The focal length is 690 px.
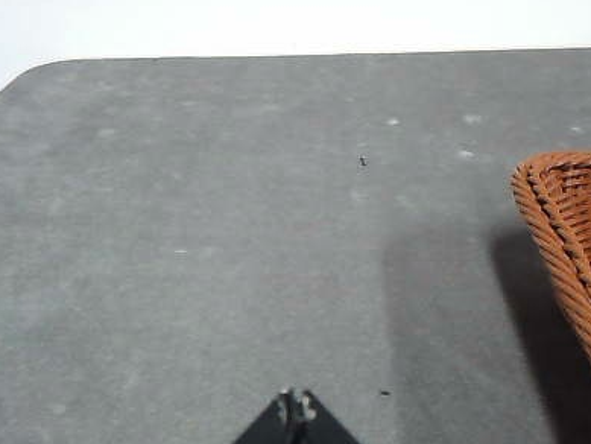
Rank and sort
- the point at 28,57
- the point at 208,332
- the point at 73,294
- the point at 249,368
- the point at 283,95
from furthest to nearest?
the point at 28,57, the point at 283,95, the point at 73,294, the point at 208,332, the point at 249,368

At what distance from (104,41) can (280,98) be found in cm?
23.5

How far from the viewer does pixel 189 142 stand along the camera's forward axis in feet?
1.855

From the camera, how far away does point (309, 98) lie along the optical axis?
0.647 meters

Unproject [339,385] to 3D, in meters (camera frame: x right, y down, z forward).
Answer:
(0.020, 0.074, 0.307)

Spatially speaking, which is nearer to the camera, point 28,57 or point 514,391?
point 514,391

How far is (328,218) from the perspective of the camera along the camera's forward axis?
44.6 centimetres

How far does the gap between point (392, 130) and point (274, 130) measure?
98 millimetres

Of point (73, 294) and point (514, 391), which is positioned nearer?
point (514, 391)

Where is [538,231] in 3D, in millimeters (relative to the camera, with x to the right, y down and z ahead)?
(105, 4, 299)

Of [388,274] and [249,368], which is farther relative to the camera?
[388,274]

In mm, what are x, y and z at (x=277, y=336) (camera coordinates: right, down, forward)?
(-9, 57, 339)

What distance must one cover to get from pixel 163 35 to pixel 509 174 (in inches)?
16.89

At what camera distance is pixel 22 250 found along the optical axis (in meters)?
0.420

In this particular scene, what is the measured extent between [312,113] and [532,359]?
0.348 meters

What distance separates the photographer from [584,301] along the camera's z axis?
0.817 ft

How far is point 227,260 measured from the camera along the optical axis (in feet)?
1.321

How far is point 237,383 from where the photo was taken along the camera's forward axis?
310 mm

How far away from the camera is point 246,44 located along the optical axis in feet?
2.510

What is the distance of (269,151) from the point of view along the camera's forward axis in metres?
0.541

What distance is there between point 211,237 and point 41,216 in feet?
0.396

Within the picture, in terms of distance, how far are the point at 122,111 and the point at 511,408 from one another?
46.1cm

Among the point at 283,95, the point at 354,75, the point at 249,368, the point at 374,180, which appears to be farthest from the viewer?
the point at 354,75
